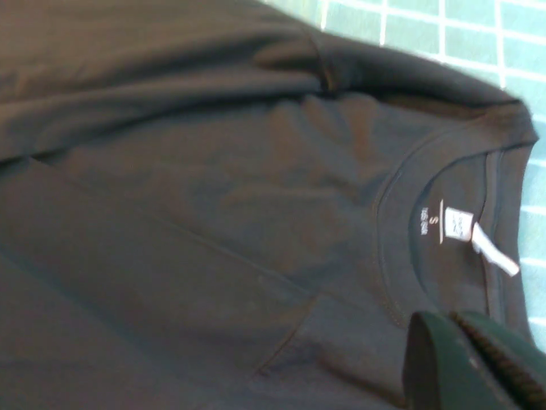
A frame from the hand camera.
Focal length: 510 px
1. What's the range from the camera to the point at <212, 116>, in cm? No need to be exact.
~37 cm
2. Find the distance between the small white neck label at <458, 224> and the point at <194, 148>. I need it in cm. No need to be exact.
~19 cm
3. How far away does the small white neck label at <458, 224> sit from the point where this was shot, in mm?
~355 mm
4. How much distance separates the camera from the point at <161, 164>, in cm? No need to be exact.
~35 cm
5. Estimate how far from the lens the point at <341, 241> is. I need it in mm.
~342 mm
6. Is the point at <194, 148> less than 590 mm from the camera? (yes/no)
yes
